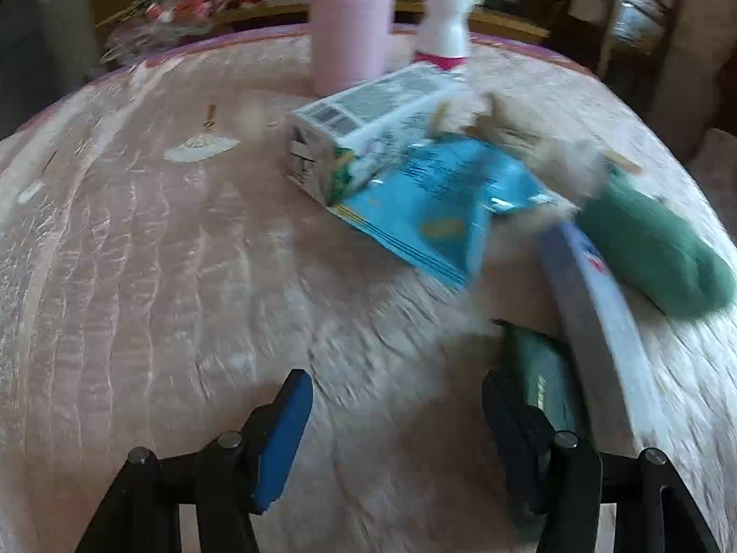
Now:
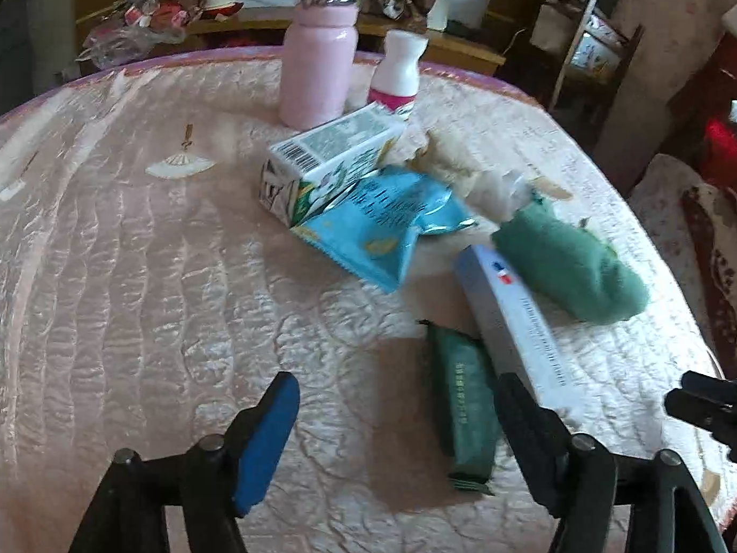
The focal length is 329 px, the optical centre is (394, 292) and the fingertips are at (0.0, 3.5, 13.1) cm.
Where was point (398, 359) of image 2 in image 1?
[466, 373]
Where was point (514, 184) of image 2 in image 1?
[587, 155]
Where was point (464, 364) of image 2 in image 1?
[546, 375]
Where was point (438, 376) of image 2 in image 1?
[519, 397]
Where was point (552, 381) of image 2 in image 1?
[640, 389]
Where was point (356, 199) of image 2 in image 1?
[407, 171]
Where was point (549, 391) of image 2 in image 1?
[636, 401]
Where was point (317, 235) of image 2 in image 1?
[361, 216]
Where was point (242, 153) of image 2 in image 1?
[269, 130]
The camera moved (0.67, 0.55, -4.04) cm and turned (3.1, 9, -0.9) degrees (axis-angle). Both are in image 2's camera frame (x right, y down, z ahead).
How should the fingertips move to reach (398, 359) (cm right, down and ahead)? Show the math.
In image 1: (466, 373)
Lens distortion: small
Corrected for the turn = (466, 373) rotated by (-3.1, -9, 0.9) degrees = (412, 391)
Disparity in y = 391 - 359 = 32 px
Pixels from centre = 391 - 292 = 99 px
Depth = (focal length · move down - pixels from centre · move ahead) / disparity = (329 · 0.55 - 99 · (-4.04)) / 32 = (180.95 - (-399.96)) / 32 = 580.91 / 32 = 18.2 cm
Right of the camera = (x - centre x) · depth / focal length = (398 - 394) · 18.2 / 329 = 0.2 cm
Down from the camera = (y - centre y) · depth / focal length = (359 - 292) · 18.2 / 329 = 3.7 cm
Offset = (right, down, depth) - fingertips = (0.2, 3.7, 18.2) - (0.0, 3.5, 13.1) = (0.2, 0.2, 5.1) cm
Between the fingers? no
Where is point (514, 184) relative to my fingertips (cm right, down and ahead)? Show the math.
In image 1: (587, 155)
Lens distortion: too large to triangulate
Depth ≈ 26.3 cm
Right of the camera ≈ 10.5 cm
Down from the camera ≈ -9.4 cm
Offset = (right, down, depth) - fingertips = (10.5, -9.4, 26.3) - (0.0, 3.5, 13.1) = (10.5, -12.9, 13.2) cm
Between the fingers? no
